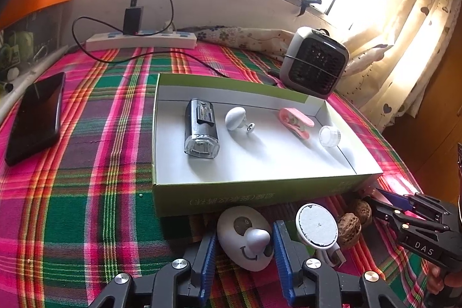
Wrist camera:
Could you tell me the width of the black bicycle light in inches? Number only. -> 1.0
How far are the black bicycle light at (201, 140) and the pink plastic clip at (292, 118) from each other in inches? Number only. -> 5.2
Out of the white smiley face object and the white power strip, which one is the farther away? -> white power strip
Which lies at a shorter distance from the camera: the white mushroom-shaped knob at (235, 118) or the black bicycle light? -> black bicycle light
